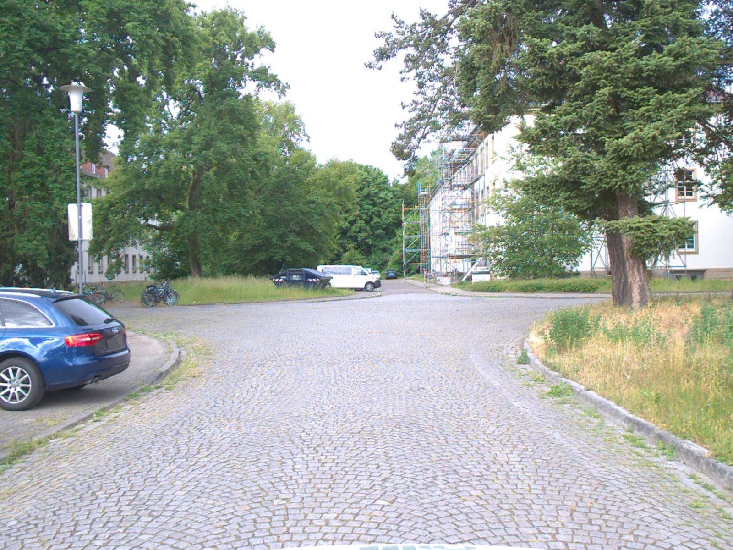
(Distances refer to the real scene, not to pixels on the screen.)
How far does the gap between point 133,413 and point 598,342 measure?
280 inches

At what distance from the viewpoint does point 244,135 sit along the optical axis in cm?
5923

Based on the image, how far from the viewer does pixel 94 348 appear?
953cm

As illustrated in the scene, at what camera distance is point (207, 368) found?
13.4m

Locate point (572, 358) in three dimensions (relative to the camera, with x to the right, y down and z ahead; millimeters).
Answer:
(3208, 1232, 11449)

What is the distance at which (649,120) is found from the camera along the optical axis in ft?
52.0

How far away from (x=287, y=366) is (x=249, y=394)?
285cm

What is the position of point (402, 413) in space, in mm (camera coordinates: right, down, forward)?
(397, 1462, 8226)

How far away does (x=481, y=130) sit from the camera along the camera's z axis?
18.4 meters

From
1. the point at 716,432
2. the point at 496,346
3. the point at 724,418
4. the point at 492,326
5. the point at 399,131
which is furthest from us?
the point at 399,131

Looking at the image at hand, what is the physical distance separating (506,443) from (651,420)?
1.81 m

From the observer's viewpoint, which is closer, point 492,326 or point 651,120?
point 651,120

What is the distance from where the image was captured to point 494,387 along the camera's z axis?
33.4ft

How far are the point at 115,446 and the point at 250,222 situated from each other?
56.6 meters

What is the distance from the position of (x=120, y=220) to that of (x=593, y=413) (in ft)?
189

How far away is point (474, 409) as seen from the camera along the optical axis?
8.35 metres

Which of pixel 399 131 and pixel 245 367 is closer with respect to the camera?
pixel 245 367

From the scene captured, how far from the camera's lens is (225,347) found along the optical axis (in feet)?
55.1

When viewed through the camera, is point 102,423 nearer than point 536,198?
Yes

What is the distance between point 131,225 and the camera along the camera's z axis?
57046 mm

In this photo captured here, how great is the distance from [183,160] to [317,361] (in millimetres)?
45559

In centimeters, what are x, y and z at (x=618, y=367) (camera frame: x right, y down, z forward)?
(345, 121, 1009)

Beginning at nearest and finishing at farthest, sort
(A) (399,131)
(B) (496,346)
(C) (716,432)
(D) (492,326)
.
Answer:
(C) (716,432) → (B) (496,346) → (D) (492,326) → (A) (399,131)
